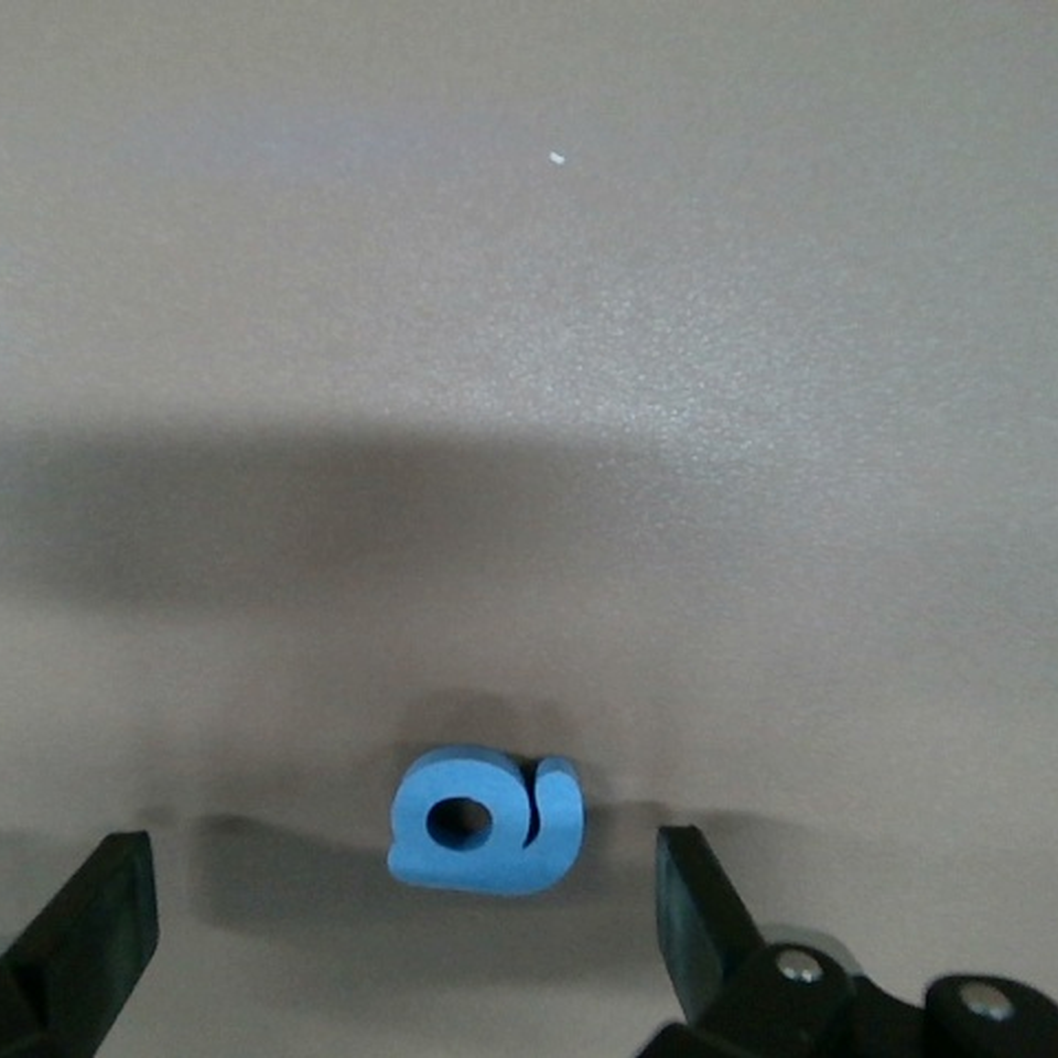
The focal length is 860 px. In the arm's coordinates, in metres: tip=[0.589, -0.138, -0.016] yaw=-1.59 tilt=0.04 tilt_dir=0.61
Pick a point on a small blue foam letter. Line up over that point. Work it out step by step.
Small blue foam letter: at (474, 832)
Going straight down, the gripper lands at: (407, 843)
Offset right in the image ≈ 0.013 m
Offset up in the image ≈ 0.007 m
Image right, in the arm's axes = (cos(yaw), sin(yaw)) = (cos(-1.59), sin(-1.59)) = (-0.019, -1.000)
Image up, in the arm's axes = (-sin(yaw), cos(yaw)) = (1.000, -0.019)
Move = offset right * image right + offset up * image up = 0.013 * (-0.019, -1.000) + 0.007 * (1.000, -0.019) = (0.007, -0.013) m
New position = tip + move = (0.589, -0.138) + (0.007, -0.013) = (0.596, -0.151) m
Length of the move = sqrt(0.007^2 + (-0.013)^2) = 0.015 m
Lined up already (within 0.02 m)? 0.015 < 0.02, so yes
